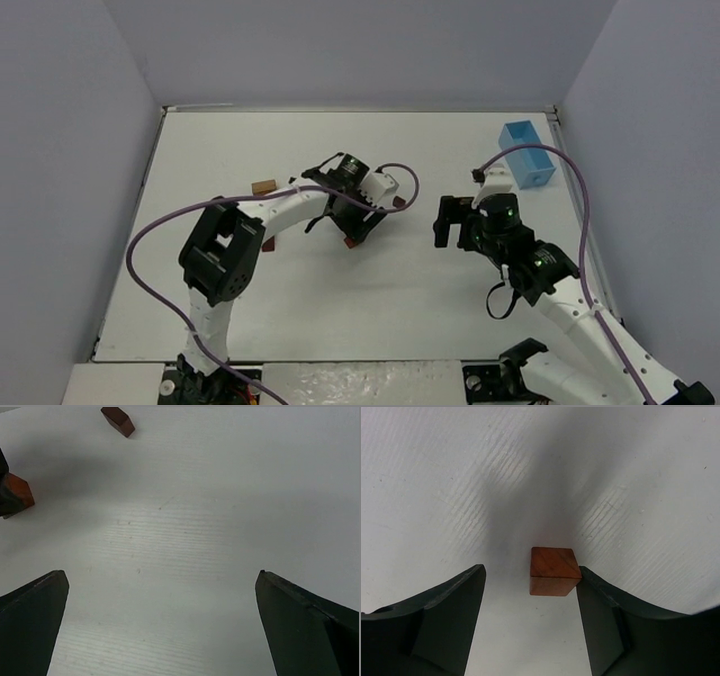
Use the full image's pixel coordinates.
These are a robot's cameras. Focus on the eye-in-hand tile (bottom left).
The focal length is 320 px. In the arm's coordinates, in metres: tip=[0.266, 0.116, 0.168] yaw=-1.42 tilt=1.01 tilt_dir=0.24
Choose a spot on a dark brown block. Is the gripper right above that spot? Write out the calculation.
Dark brown block: at (118, 418)
Spot straight below the gripper: (188, 578)
Gap right in the image ≈ -0.065 m
Gap up in the image ≈ 0.161 m
Image right, in the arm's axes = (cos(yaw), sin(yaw)) = (cos(-1.42), sin(-1.42)) = (0.150, -0.989)
Image up, in the arm's axes = (-sin(yaw), cos(yaw)) = (0.989, 0.150)
Move = gap right × image right + gap up × image up = -0.065 × (0.150, -0.989) + 0.161 × (0.989, 0.150) = (0.149, 0.088) m
Goal = tip + move = (0.266, 0.116) + (0.149, 0.088) = (0.415, 0.204) m
Distance to move = √(0.149² + 0.088²) = 0.173 m
Lined up (within 0.02 m)? 0.173 ≥ 0.02, so no
